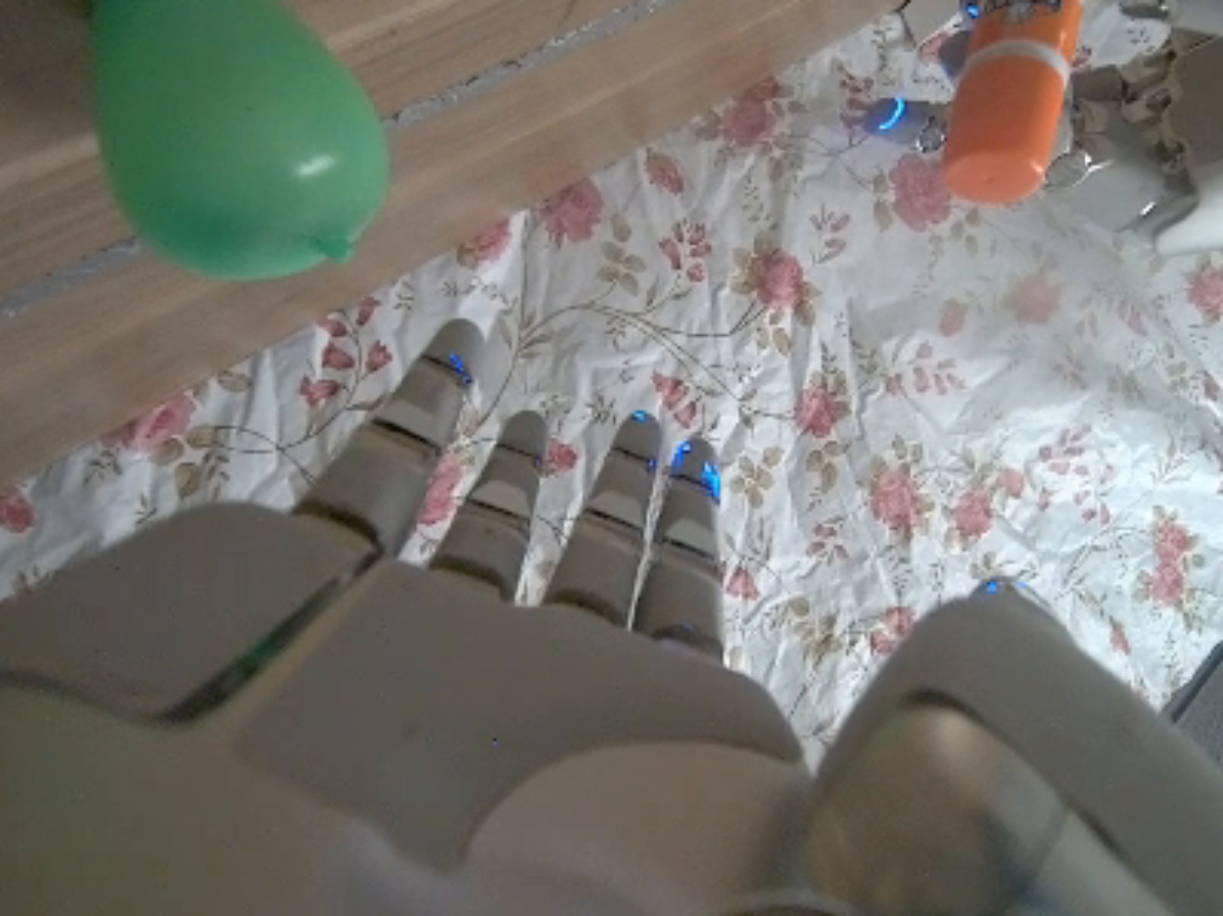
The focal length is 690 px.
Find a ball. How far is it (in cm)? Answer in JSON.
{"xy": [234, 108], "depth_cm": 17.0}
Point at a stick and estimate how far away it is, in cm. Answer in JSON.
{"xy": [1019, 50], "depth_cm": 17.8}
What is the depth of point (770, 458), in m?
0.676
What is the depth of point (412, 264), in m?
0.567
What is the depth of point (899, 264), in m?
0.715
